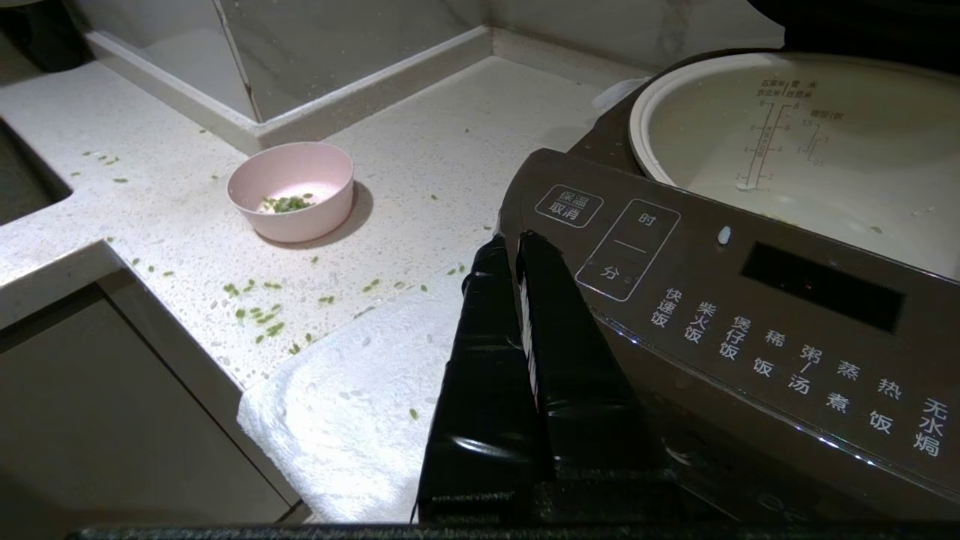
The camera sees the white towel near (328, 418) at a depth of 326 mm.
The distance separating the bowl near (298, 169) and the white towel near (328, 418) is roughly 288 mm.
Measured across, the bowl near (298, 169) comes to 118 mm.
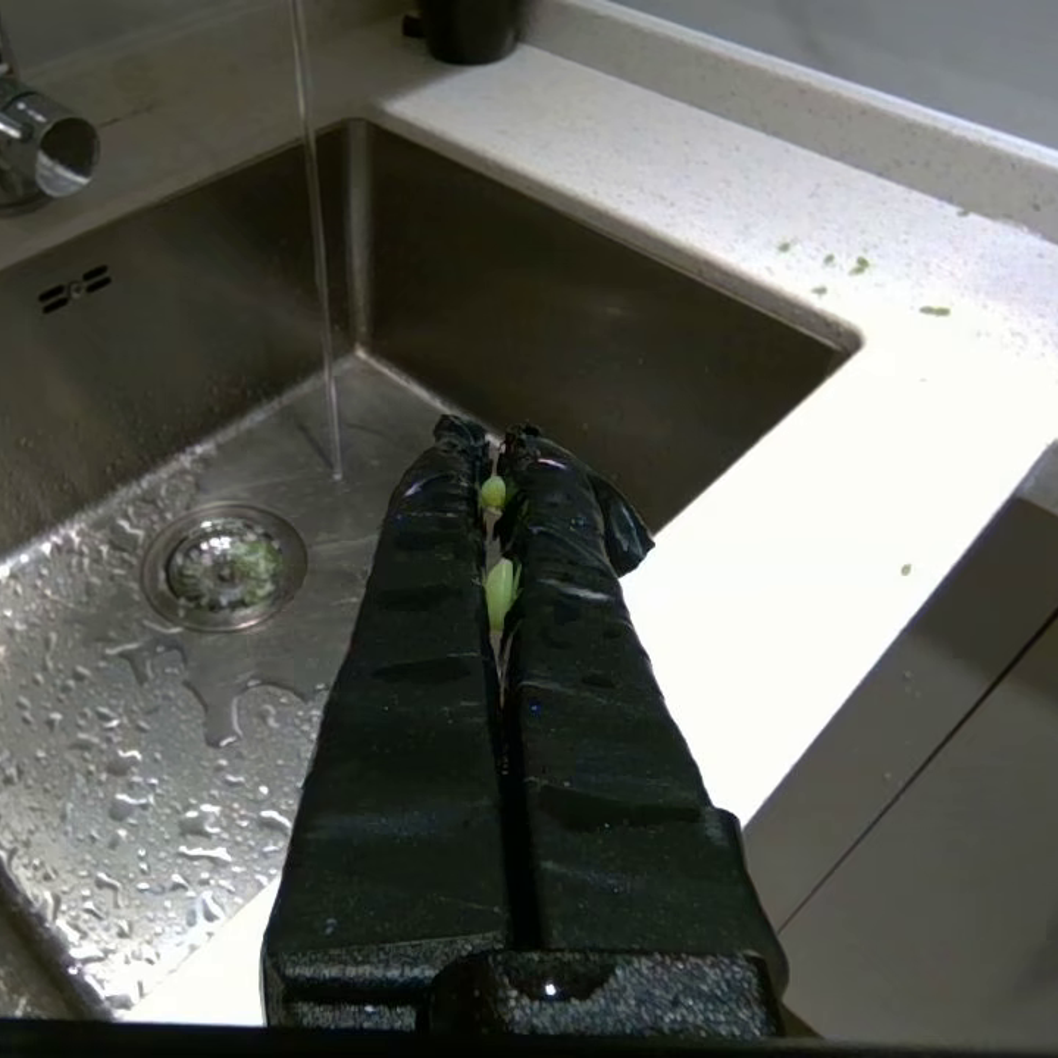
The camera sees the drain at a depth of 664 mm.
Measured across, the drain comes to 113 mm.
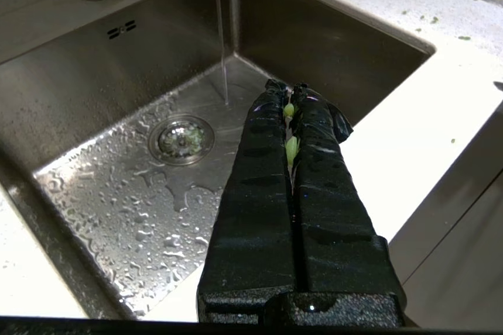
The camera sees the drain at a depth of 666 mm.
